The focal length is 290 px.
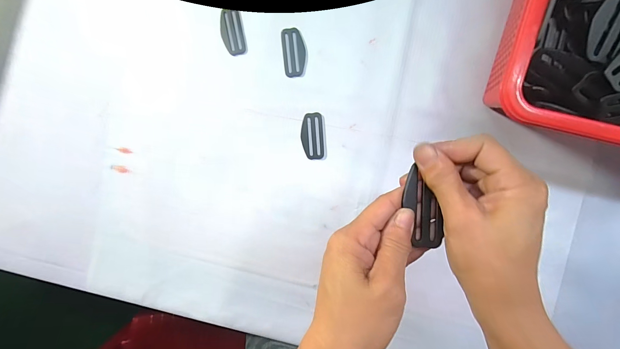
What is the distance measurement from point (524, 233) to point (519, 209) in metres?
0.013

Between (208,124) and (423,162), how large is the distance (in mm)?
304

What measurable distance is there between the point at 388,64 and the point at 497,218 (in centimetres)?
26.0

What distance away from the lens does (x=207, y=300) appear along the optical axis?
0.430 meters

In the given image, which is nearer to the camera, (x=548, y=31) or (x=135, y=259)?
(x=548, y=31)

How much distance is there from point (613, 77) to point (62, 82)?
0.624m

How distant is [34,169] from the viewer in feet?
1.520

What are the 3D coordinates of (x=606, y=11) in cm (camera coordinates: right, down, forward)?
(22.1, -12.1, 21.9)

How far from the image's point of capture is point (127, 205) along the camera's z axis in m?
0.436

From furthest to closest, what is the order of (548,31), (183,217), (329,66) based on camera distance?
(183,217), (329,66), (548,31)

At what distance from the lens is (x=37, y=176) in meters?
0.466

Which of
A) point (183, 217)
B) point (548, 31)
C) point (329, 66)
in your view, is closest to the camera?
point (548, 31)

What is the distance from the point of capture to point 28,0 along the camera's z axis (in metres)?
0.441

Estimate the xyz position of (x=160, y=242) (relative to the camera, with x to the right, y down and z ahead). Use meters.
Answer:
(-0.220, 0.099, 0.432)

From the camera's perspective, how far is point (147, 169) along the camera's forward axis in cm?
42.2

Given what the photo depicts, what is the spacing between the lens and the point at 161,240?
0.432 meters

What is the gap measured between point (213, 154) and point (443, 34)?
1.089ft

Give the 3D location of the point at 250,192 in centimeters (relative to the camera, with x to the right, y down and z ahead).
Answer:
(-8.2, 2.5, 40.5)

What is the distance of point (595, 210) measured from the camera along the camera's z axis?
0.352m

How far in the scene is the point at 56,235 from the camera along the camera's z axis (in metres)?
0.466

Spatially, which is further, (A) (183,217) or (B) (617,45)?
(A) (183,217)

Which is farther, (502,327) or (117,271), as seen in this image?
(117,271)

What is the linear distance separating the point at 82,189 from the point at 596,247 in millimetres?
705
